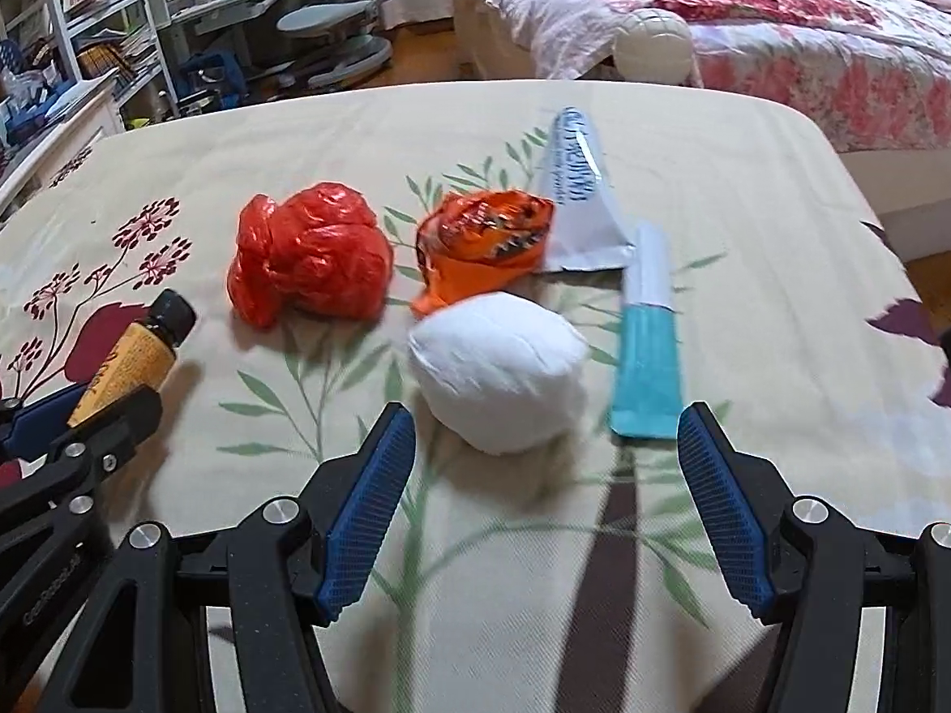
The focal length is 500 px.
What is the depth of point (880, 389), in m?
0.161
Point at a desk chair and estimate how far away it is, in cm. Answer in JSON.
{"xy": [336, 0], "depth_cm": 203.1}
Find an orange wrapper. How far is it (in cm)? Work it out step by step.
Position in the image: (482, 242)
Edge pixels: (418, 261), (553, 215)
Size in the image = √((553 − 418)² + (261 − 215)²) = 143 px
Physical size ≈ 5.1 cm
Depth = focal length × physical size ÷ size in the image = 500 × 5.1 ÷ 143 = 17.8 cm
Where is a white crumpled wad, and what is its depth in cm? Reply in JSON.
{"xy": [499, 376], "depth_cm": 12.7}
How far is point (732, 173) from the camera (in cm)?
26.0
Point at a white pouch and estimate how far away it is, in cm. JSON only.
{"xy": [578, 193], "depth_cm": 21.4}
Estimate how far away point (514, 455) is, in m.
0.147
